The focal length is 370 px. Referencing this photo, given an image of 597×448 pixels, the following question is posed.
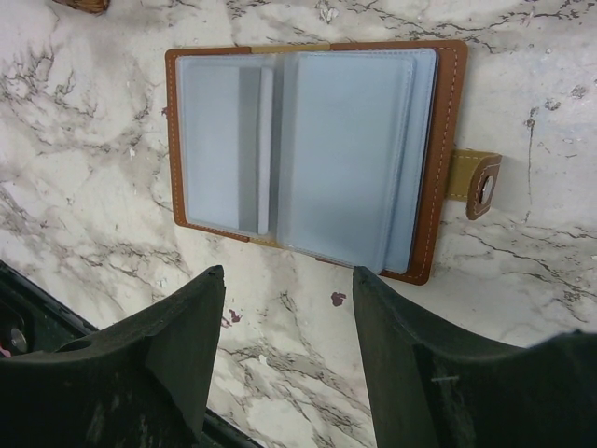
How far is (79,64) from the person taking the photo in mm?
256

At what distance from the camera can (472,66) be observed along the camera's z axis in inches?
5.65

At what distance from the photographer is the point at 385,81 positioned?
0.498ft

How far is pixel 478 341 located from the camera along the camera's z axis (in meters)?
0.074

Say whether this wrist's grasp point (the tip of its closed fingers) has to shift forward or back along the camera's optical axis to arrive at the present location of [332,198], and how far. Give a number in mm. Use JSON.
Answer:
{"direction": "forward", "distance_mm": 26}

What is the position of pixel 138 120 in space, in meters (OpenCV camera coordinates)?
(-0.108, -0.070, 0.241)

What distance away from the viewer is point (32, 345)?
0.407 metres

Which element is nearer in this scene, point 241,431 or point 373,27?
point 373,27

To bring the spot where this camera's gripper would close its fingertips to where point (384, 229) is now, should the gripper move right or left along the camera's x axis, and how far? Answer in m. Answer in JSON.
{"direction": "right", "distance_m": 0.044}

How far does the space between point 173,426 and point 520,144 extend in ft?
0.500

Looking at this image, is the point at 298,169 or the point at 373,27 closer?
the point at 373,27

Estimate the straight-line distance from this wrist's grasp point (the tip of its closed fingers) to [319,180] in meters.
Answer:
0.052

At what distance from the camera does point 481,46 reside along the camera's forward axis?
14.0cm

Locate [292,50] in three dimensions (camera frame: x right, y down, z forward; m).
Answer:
(-0.004, -0.086, 0.177)

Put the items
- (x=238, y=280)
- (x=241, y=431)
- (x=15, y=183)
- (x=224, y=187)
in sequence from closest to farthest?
(x=224, y=187) → (x=238, y=280) → (x=241, y=431) → (x=15, y=183)

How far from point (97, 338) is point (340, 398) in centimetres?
17.1

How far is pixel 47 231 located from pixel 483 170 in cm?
36.7

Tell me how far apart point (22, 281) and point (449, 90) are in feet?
1.464

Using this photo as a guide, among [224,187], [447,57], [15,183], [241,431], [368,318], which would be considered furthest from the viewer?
[15,183]

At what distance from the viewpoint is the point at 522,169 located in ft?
0.471

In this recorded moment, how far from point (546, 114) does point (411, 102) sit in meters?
0.049

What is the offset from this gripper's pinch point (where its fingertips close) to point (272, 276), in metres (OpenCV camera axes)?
(-0.011, 0.010, 0.070)

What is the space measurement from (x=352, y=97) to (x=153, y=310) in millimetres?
118

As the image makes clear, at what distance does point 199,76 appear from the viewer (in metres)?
0.195

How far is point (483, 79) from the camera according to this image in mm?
143

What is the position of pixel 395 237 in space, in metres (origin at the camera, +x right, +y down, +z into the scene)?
(0.043, 0.005, 0.166)
